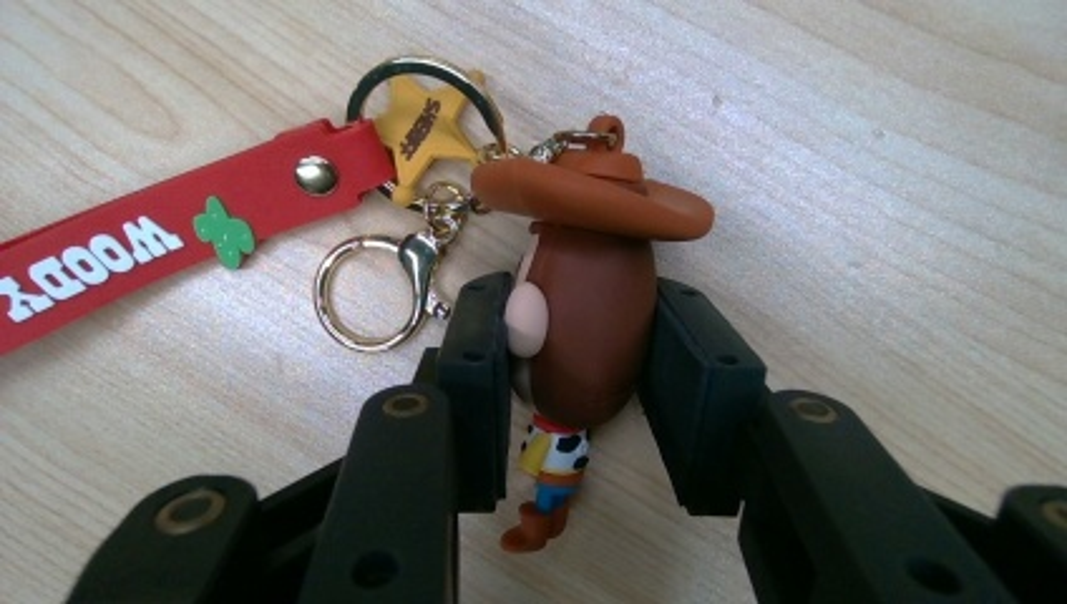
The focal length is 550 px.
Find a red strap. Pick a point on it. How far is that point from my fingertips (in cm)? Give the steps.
Where the fingertips would meet: pixel (575, 333), depth ≈ 11.2 cm
Red strap: pixel (111, 247), depth ≈ 10.1 cm
Ahead = object depth - fingertip depth = 10.1 - 11.2 = -1.1 cm
Right of the fingertips ≈ -8.7 cm
Down from the fingertips ≈ -1.7 cm
Distance = √(ahead² + right² + down²) = √((-1.1)² + (-8.7)² + (-1.7)²) = 8.9 cm
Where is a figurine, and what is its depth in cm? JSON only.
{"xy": [580, 310], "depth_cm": 8.1}
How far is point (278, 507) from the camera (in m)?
0.065
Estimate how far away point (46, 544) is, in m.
0.114
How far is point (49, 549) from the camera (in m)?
0.114
